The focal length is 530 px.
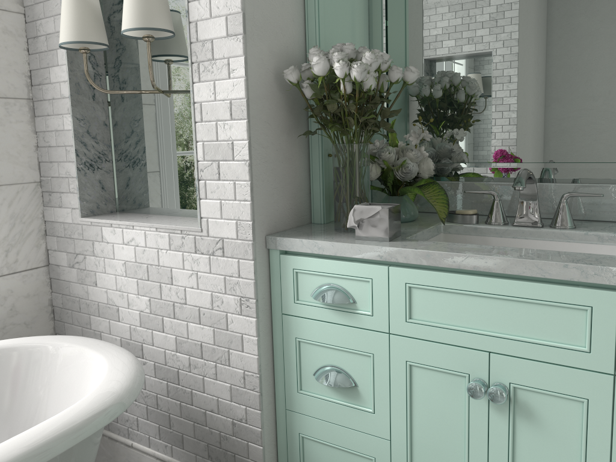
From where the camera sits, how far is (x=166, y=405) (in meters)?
2.13

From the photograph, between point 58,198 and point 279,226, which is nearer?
point 279,226

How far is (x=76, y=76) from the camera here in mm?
2226

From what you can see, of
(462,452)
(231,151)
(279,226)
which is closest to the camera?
(462,452)

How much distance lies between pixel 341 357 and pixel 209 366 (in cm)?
54

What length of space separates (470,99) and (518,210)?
0.51m

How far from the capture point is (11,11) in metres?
2.27

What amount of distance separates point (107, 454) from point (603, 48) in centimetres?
261

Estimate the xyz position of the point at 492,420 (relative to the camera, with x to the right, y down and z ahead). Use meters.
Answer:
(0.52, 0.59, 1.49)

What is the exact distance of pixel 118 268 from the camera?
218 cm

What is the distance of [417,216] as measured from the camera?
2053mm

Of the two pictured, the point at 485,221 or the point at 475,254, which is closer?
the point at 475,254

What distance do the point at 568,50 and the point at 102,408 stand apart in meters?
1.92

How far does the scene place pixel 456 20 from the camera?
2.10 meters

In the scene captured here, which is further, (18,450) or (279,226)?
(279,226)

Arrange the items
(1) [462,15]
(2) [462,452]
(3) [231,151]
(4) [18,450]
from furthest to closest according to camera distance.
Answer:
(1) [462,15] → (3) [231,151] → (2) [462,452] → (4) [18,450]

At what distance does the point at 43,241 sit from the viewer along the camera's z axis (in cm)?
243

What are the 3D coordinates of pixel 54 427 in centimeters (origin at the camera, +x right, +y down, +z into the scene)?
(-65, 56, 136)

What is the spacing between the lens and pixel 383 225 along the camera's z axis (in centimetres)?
167

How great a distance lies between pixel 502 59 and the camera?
2031 mm

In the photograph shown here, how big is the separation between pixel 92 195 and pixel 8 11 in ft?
2.78

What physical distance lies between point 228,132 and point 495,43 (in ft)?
3.55

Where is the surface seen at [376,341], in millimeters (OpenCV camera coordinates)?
(212, 413, 1658)
